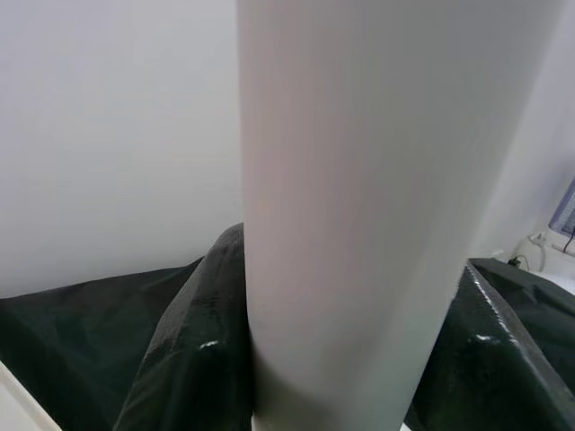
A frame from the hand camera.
The scene depth at pixel (x=80, y=329) is 43.4 centimeters.
Relative to the camera, pixel (x=361, y=155) sits at a depth of 5.1 centimeters.
Of pixel (x=94, y=369) and pixel (x=214, y=259), the more distant from the viewpoint is pixel (x=94, y=369).
